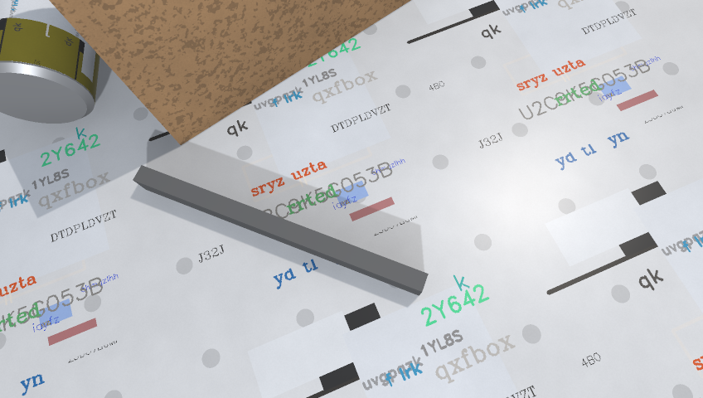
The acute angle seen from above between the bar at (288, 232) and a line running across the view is 22 deg.
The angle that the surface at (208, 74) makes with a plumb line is 0 deg.
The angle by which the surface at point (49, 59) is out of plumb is 42 deg.
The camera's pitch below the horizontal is 71 deg.
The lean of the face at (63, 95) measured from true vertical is 0 deg.
